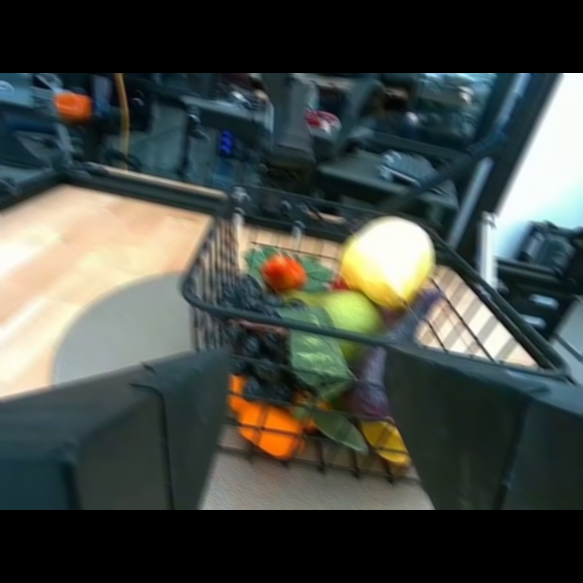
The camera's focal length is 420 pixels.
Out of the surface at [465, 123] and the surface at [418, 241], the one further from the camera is the surface at [465, 123].
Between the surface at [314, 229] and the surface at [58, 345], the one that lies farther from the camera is the surface at [314, 229].
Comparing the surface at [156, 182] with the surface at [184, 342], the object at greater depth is the surface at [156, 182].
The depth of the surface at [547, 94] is 65cm.
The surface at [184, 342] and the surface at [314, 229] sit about 41cm from each other.
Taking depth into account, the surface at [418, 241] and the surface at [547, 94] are 48cm apart.
